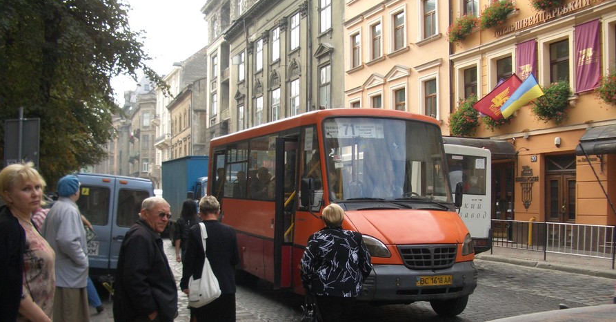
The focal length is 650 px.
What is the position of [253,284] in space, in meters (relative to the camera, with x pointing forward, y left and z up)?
(12.81, 1.07, -2.42)

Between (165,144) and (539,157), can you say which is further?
(165,144)

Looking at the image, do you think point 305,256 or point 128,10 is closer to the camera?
point 305,256

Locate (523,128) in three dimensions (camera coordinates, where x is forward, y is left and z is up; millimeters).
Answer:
(21965, -7264, 1079)

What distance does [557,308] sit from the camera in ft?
31.4

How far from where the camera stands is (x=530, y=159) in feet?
71.2

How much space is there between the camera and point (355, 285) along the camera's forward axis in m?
6.37

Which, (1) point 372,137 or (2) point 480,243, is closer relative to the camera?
(1) point 372,137

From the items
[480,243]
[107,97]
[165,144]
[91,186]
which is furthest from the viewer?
[165,144]

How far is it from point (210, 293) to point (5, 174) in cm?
249

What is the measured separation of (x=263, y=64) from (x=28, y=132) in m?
34.8

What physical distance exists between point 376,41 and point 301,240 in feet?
74.5

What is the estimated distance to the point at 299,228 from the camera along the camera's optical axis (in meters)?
9.55

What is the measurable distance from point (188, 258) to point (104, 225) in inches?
221

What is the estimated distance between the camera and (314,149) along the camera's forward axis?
9.39 meters

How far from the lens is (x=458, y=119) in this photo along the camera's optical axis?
24.3 m

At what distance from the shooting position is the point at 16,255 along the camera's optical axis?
374cm

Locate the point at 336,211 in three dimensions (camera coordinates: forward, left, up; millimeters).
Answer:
(6390, -277, -496)

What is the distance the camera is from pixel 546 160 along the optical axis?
2139 centimetres

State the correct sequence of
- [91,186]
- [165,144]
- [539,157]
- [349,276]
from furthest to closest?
[165,144] > [539,157] > [91,186] > [349,276]

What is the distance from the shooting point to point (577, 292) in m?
11.6

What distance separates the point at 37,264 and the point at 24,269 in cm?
8

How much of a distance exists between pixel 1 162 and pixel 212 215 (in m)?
13.8
